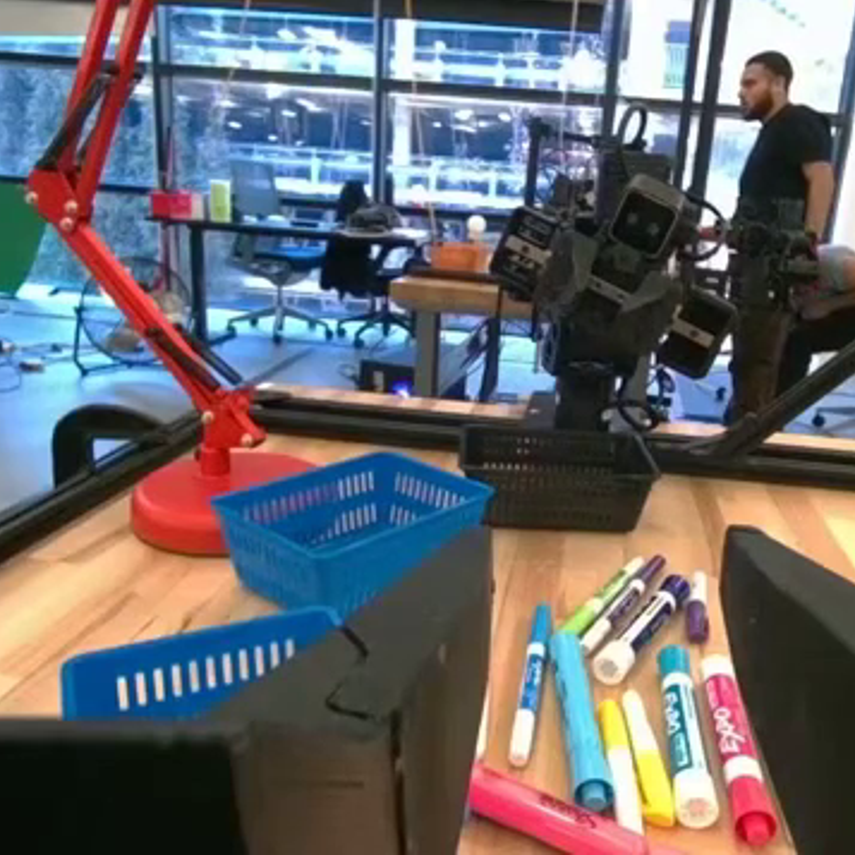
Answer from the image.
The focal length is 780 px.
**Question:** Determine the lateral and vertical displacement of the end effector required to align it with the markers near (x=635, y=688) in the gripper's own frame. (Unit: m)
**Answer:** right by 0.040 m, down by 0.220 m

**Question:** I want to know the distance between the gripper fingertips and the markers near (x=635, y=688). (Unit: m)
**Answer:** ~0.337 m

